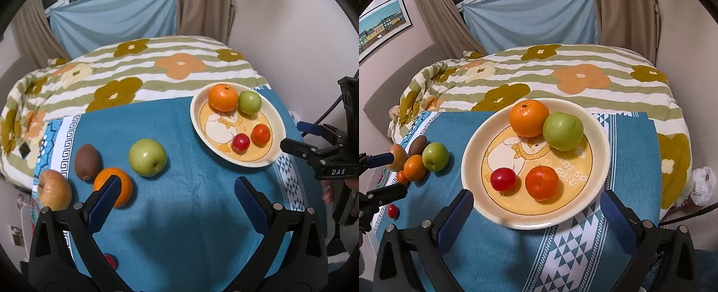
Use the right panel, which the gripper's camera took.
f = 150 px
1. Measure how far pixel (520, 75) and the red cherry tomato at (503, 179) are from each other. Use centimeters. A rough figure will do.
Around 74 cm.
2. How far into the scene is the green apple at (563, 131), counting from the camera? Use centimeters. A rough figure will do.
Around 18 cm.
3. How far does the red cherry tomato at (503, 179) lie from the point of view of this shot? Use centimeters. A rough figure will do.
Around 18 cm.
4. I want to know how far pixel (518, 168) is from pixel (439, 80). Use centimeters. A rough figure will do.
Around 126 cm.
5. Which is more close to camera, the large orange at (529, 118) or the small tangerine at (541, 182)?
The small tangerine.
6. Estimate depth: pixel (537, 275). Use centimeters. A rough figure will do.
Around 12 cm.
